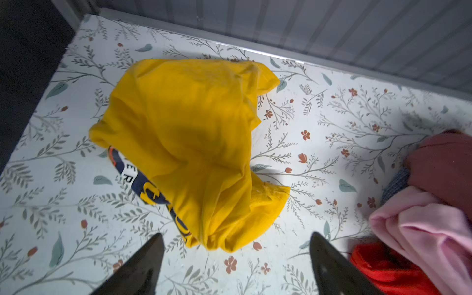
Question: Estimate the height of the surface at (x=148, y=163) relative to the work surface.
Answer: 51 mm.

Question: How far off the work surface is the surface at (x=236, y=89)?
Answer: 95 mm.

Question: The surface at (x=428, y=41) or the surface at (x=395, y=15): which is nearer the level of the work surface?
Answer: The surface at (x=428, y=41).

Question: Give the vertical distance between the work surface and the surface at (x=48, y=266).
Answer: 0 mm.

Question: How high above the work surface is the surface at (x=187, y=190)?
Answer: 58 mm.

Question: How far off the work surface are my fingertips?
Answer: 135 mm.

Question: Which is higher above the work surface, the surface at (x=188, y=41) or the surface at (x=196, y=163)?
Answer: The surface at (x=196, y=163).

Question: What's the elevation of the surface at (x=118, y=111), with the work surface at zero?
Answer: 57 mm.

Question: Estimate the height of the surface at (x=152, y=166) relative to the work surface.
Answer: 50 mm.

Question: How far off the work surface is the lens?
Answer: 239 mm.

